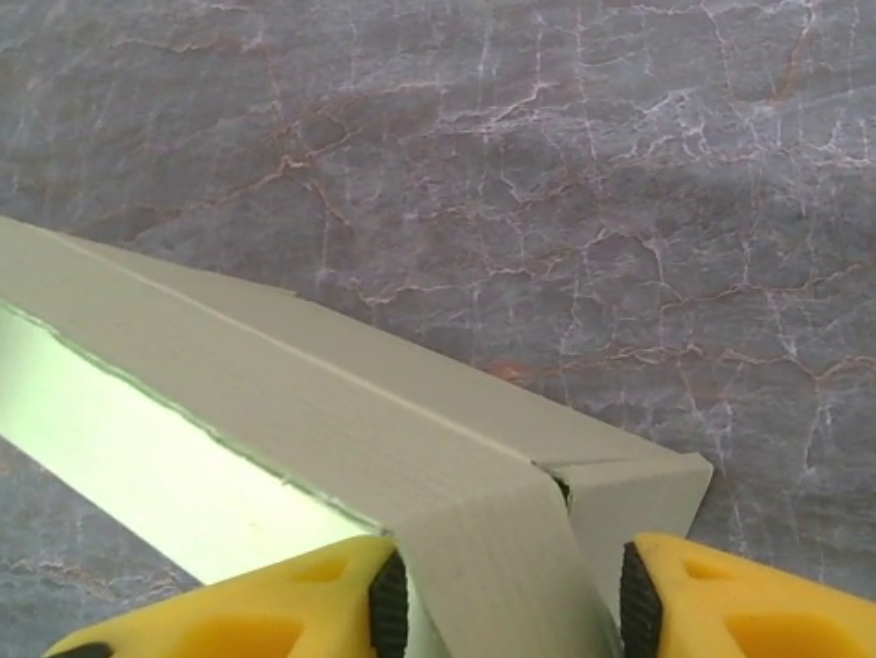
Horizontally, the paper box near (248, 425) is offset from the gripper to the left.
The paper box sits 10 cm from the camera.
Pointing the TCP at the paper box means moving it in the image up.
